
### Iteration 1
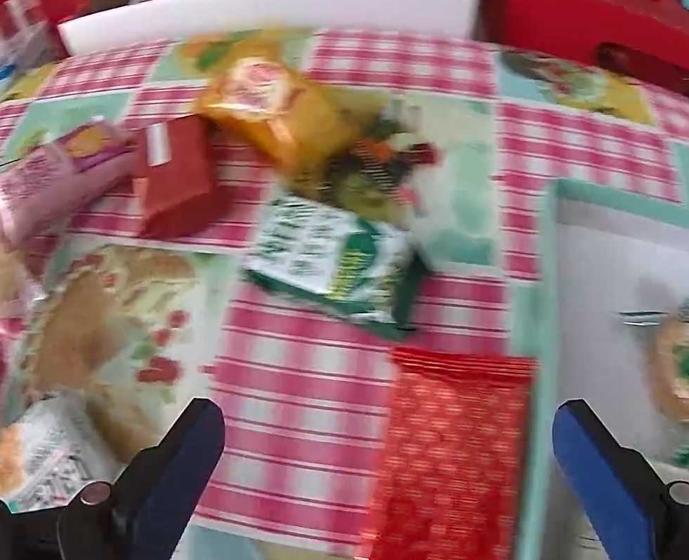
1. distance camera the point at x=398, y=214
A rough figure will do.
0.21 meters

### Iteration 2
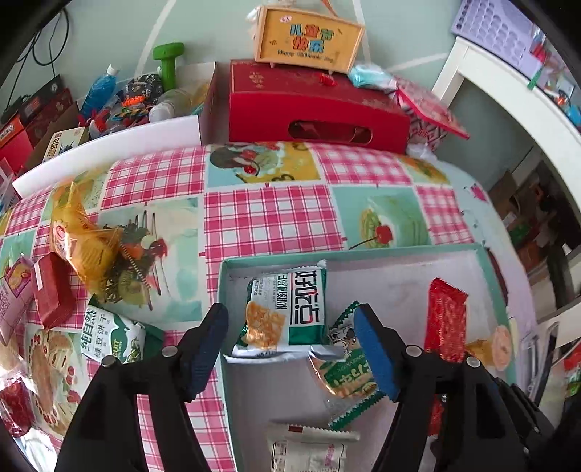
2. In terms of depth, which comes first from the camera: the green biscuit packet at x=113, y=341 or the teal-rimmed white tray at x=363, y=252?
The green biscuit packet
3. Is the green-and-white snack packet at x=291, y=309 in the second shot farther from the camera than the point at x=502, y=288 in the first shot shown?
No
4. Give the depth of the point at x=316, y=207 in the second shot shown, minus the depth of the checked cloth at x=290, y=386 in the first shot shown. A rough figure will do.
0.04 meters
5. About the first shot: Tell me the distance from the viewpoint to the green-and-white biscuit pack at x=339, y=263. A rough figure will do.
0.17 meters
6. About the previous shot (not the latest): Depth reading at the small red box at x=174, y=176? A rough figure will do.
0.20 meters
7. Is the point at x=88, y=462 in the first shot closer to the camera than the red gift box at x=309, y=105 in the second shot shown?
Yes
